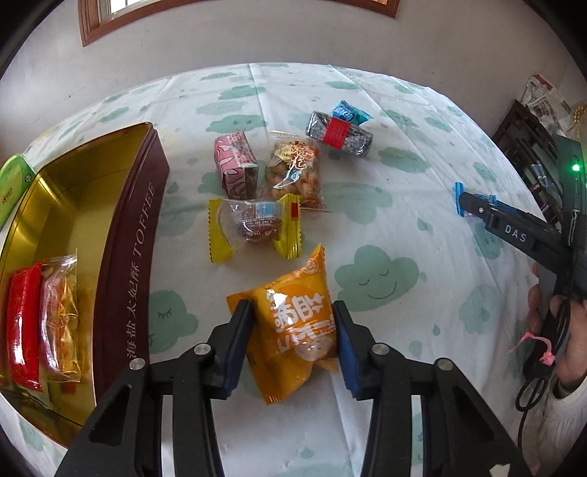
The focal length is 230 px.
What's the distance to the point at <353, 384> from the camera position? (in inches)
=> 2.8 in
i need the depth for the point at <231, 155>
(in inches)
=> 5.8 in
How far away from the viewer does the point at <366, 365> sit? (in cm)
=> 7.1 cm
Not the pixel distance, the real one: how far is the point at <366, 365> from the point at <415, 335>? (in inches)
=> 3.3 in
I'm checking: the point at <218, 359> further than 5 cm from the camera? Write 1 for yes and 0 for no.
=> 1
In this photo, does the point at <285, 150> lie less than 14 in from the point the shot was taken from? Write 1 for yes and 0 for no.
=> 1
